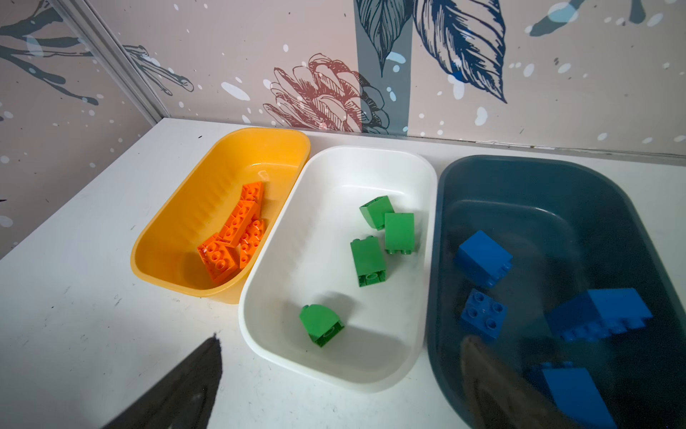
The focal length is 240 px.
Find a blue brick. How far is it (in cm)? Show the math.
Position in the image: (484, 261)
Edge pixels: (468, 277), (496, 243)
Apparent size = √((496 - 468)² + (277 - 243)²) = 44 px
Actual size ≈ 4.3 cm
Distance from the camera = focal length × actual size / apparent size = 240 × 4.3 / 44 = 23.5 cm
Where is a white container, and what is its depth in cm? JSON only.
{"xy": [303, 271], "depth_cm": 29.6}
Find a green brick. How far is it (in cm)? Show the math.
Position in the image: (368, 255)
Edge pixels: (364, 239), (374, 283)
Apparent size = √((374 - 364)² + (283 - 239)²) = 45 px
Actual size ≈ 4.9 cm
Distance from the camera = focal length × actual size / apparent size = 240 × 4.9 / 45 = 26.1 cm
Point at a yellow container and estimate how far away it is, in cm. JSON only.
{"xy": [253, 154], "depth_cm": 41.0}
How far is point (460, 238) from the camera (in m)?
0.287
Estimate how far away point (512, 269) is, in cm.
25.8
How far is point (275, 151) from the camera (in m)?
0.399
